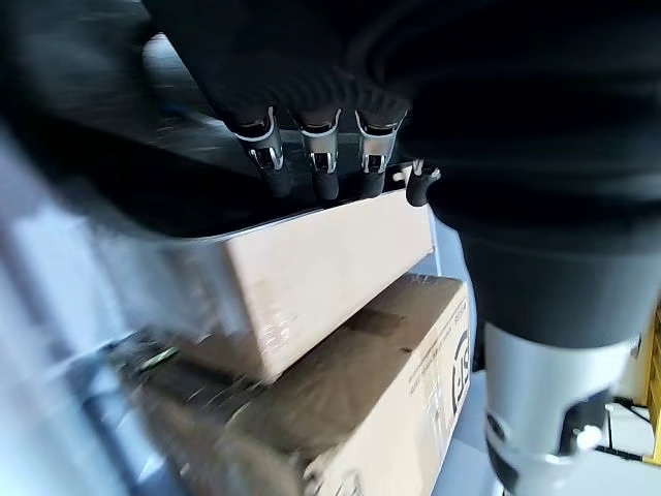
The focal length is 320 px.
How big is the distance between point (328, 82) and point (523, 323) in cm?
6.5

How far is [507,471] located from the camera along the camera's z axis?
0.090 m

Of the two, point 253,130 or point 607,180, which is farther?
point 253,130

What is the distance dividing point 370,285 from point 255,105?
0.158 meters

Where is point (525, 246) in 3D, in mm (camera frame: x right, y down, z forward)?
(32, -4, 56)

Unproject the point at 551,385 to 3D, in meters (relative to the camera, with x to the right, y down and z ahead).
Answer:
(0.045, 0.024, 0.068)

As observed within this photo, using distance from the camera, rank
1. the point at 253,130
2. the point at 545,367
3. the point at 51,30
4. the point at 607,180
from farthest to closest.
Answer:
1. the point at 51,30
2. the point at 253,130
3. the point at 545,367
4. the point at 607,180

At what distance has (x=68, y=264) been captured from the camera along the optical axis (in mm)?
167

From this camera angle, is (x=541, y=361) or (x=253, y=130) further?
(x=253, y=130)

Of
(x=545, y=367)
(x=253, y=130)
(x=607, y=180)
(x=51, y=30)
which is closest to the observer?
(x=607, y=180)

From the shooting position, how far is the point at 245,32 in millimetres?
61

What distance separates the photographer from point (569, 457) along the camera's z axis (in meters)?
0.075

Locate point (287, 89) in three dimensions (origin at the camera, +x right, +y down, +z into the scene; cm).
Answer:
(-1.2, -4.2, 7.6)

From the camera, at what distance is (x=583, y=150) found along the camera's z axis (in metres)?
0.043

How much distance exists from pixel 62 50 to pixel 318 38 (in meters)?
0.174

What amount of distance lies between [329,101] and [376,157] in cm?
7.2

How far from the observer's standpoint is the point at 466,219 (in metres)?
0.062

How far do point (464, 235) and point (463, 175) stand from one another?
0.041 ft

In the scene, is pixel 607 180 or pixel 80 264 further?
pixel 80 264

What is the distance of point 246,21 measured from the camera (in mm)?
58

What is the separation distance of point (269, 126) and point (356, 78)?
65 millimetres

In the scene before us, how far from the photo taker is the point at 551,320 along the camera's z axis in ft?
0.200

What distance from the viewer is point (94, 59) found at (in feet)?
0.538
